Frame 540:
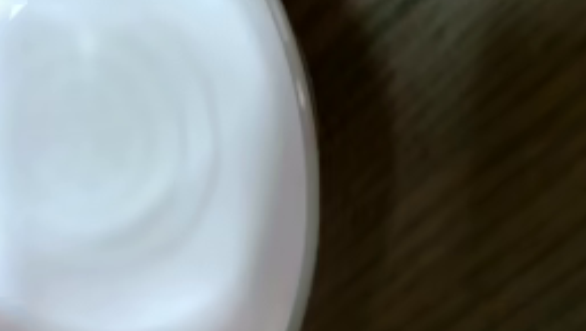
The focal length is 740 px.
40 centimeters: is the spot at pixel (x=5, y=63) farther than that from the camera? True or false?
false
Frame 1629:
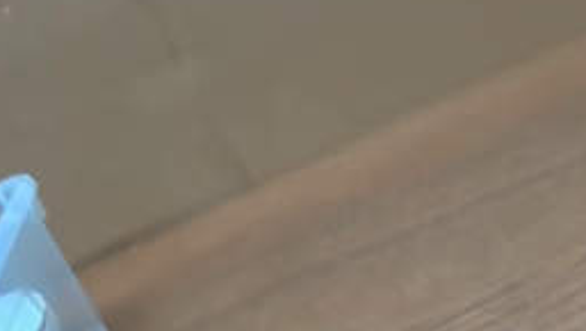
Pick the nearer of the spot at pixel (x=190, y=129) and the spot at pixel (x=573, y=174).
the spot at pixel (x=573, y=174)
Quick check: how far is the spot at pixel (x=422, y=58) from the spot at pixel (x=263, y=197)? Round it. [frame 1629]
18 centimeters
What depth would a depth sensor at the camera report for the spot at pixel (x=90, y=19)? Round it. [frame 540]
15 centimeters
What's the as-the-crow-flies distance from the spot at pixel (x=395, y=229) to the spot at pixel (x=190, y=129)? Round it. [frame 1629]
22 centimeters
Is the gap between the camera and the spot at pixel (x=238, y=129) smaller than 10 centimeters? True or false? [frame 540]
false
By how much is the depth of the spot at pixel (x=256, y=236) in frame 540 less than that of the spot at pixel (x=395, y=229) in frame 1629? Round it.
35 centimeters
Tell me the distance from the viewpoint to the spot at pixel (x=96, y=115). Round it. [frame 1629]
63 centimeters
